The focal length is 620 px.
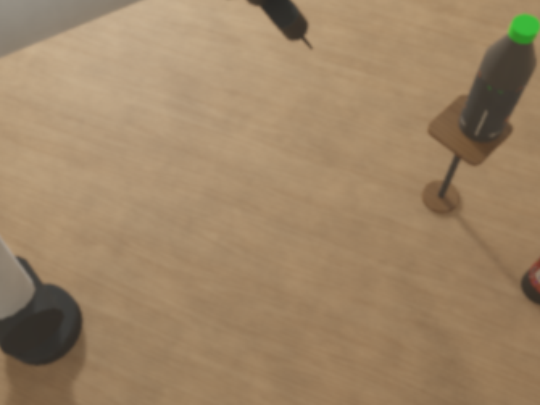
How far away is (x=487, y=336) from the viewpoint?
914 mm

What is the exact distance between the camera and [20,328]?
803 millimetres

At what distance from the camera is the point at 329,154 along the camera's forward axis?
106.9cm

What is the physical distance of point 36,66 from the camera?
1190 millimetres

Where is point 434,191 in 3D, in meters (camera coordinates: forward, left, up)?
(1.019, -0.268, 0.018)

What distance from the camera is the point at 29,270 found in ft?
2.82

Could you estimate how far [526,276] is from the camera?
92.6 centimetres

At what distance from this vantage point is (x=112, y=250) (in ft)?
3.29

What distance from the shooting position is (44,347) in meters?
0.90

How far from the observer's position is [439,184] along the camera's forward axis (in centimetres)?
102.4
